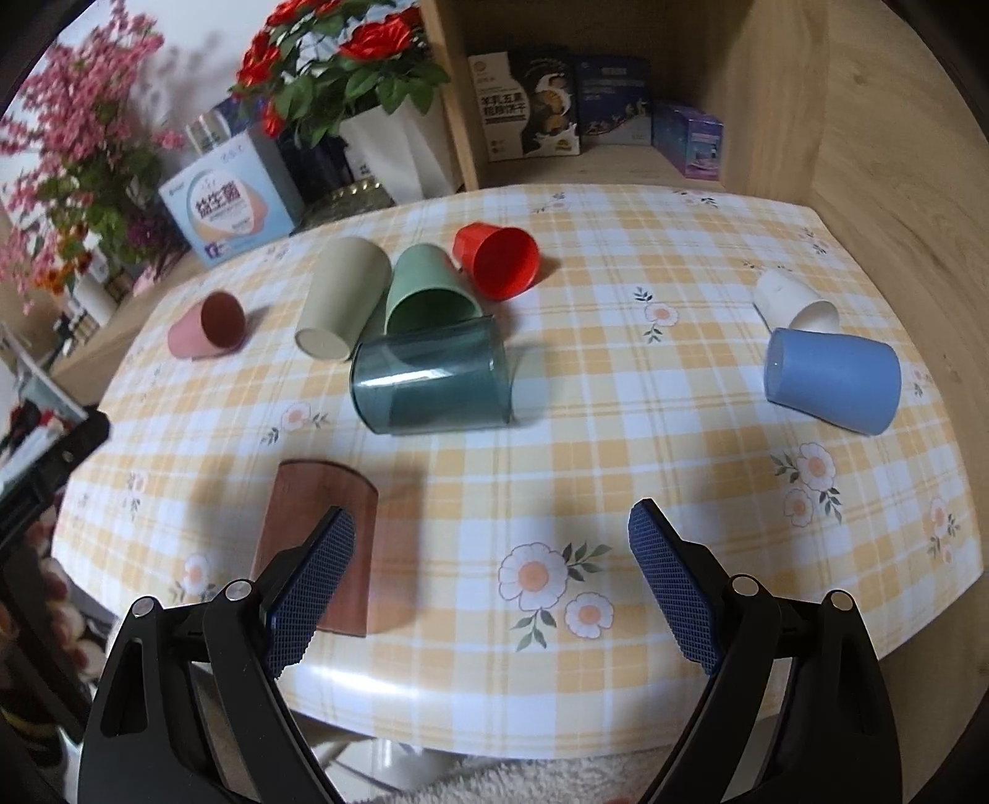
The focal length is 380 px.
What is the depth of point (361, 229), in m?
0.477
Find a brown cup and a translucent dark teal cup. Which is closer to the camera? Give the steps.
Brown cup: pixel (211, 328), depth: about 34.1 cm
Translucent dark teal cup: pixel (444, 378), depth: about 21.6 cm
Compare the depths: 21.6 < 34.1
Answer: translucent dark teal cup
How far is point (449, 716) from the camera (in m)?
0.159
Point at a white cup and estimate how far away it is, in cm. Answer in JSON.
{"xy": [784, 302], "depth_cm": 22.4}
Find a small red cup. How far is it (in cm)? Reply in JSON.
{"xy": [499, 261], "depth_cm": 31.8}
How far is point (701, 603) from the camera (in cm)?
6.5
